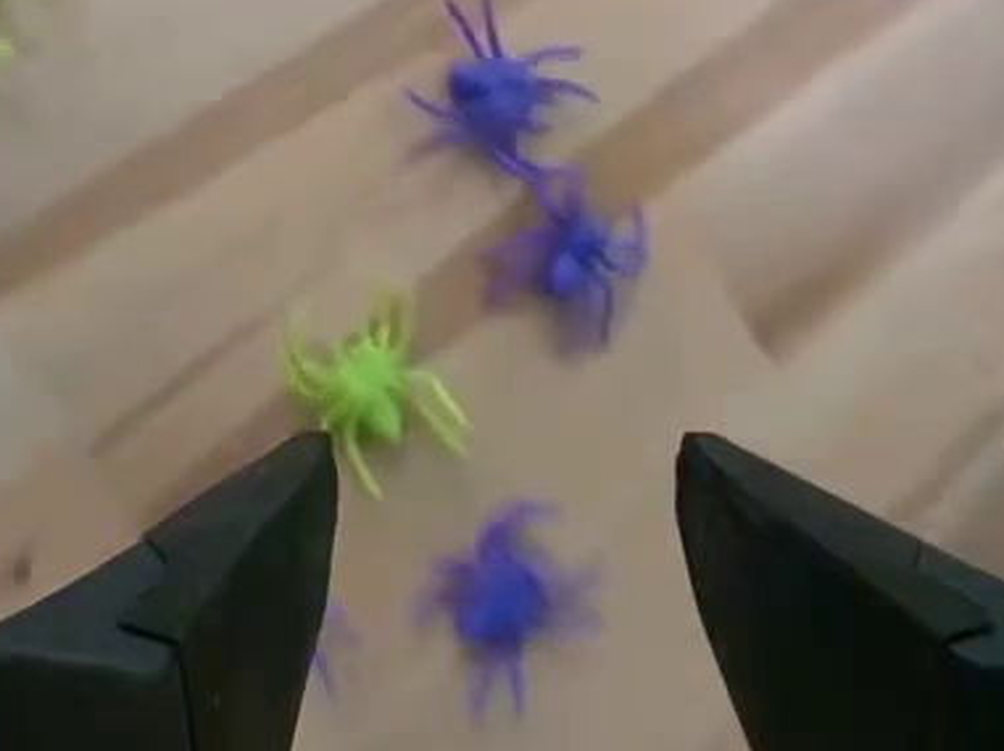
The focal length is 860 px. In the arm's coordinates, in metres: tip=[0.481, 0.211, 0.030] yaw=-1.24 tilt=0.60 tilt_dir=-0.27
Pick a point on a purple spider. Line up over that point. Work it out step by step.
Purple spider: pixel (499, 594)
Where the gripper would land: (423, 470)
Offset right in the picture ~ 0.015 m
Offset up in the picture ~ -0.022 m
Picture right, in the arm's axes = (cos(yaw), sin(yaw)) = (cos(-1.24), sin(-1.24)) = (0.325, -0.946)
Picture up, in the arm's axes = (-sin(yaw), cos(yaw)) = (0.946, 0.325)
Move = offset right * picture right + offset up * picture up = 0.015 * (0.325, -0.946) + (-0.022) * (0.946, 0.325) = (-0.016, -0.021) m
New position = tip + move = (0.481, 0.211) + (-0.016, -0.021) = (0.465, 0.190) m
Length of the move = sqrt((-0.016)**2 + (-0.021)**2) = 0.026 m
Lined up already (within 0.02 m)? 0.026 >= 0.02, so no
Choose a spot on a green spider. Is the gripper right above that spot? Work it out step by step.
Green spider: pixel (367, 386)
Where the gripper would land: (423, 470)
Offset right in the picture ~ -0.010 m
Offset up in the picture ~ 0.013 m
Picture right, in the arm's axes = (cos(yaw), sin(yaw)) = (cos(-1.24), sin(-1.24)) = (0.325, -0.946)
Picture up, in the arm's axes = (-sin(yaw), cos(yaw)) = (0.946, 0.325)
Move = offset right * picture right + offset up * picture up = -0.010 * (0.325, -0.946) + 0.013 * (0.946, 0.325) = (0.009, 0.014) m
New position = tip + move = (0.481, 0.211) + (0.009, 0.014) = (0.490, 0.225) m
Length of the move = sqrt(0.009**2 + 0.014**2) = 0.017 m
Lined up (within 0.02 m)? 0.017 < 0.02, so yes
